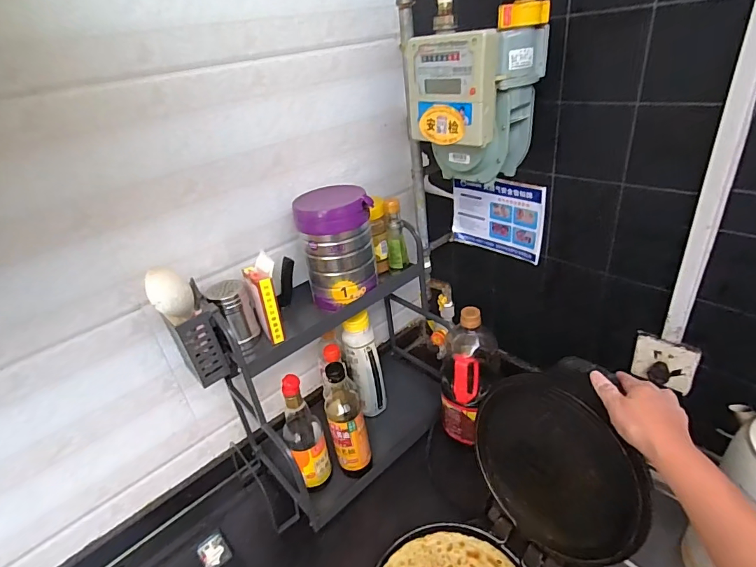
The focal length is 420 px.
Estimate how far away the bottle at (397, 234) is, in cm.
81.0
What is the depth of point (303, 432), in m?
0.716
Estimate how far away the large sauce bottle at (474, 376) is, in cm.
79.7
